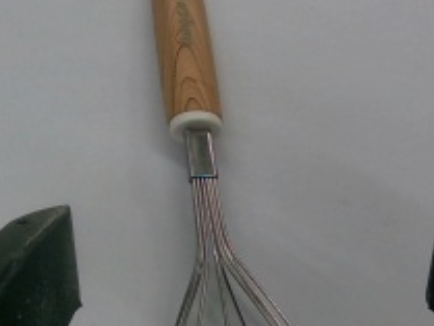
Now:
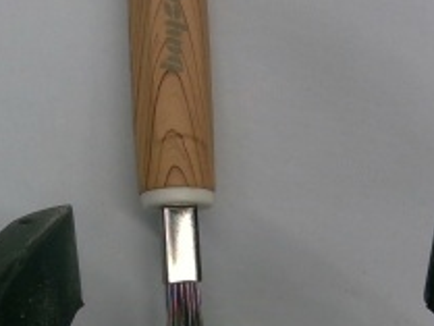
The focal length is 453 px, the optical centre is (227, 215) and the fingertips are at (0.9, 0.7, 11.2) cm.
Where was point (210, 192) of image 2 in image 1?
[219, 119]
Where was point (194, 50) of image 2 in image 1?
[199, 34]
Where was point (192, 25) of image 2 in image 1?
[196, 21]
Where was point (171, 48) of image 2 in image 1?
[184, 33]
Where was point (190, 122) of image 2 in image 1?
[200, 73]
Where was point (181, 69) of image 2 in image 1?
[191, 44]
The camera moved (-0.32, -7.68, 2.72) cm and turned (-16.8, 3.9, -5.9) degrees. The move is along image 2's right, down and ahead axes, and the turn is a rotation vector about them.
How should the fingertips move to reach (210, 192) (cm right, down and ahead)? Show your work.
Match in image 1: (219, 119)
Lens distortion: small
Without the rotation = (219, 119) rotated by (16.8, -3.9, 5.9) degrees = (204, -36)
Parallax in y = -36 - 192 = -228 px
Pixels from centre = -36 - 215 = -251 px
Depth = (focal length · move down - pixels from centre · move ahead) / parallax = (453 · (-7.68) - (-251) · 2.72) / (-228) = (-3479.04 - (-682.72)) / (-228) = -2796.32 / (-228) = 12.3 cm
Right of the camera = (x - centre x) · depth / focal length = (210 - 227) · 12.3 / 453 = -0.5 cm
Down from the camera = (y - centre y) · depth / focal length = (192 - 215) · 12.3 / 453 = -0.6 cm
Offset = (right, down, depth) - fingertips = (-0.5, -0.6, 12.3) - (0.9, 0.7, 11.2) = (-1.4, -1.3, 1.1) cm
Would the fingertips close on that exact spot? maybe
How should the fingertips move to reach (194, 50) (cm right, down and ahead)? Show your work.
Match in image 1: (199, 34)
Lens distortion: small
Without the rotation = (199, 34) rotated by (16.8, -3.9, 5.9) degrees = (190, -152)
Parallax in y = -152 - 50 = -202 px
Pixels from centre = -152 - 215 = -367 px
Depth = (focal length · move down - pixels from centre · move ahead) / parallax = (453 · (-7.68) - (-367) · 2.72) / (-202) = (-3479.04 - (-998.24)) / (-202) = -2480.8 / (-202) = 12.3 cm
Right of the camera = (x - centre x) · depth / focal length = (194 - 227) · 12.3 / 453 = -0.9 cm
Down from the camera = (y - centre y) · depth / focal length = (50 - 215) · 12.3 / 453 = -4.5 cm
Offset = (right, down, depth) - fingertips = (-0.9, -4.5, 12.3) - (0.9, 0.7, 11.2) = (-1.8, -5.2, 1.1) cm
Would the fingertips close on that exact spot? no
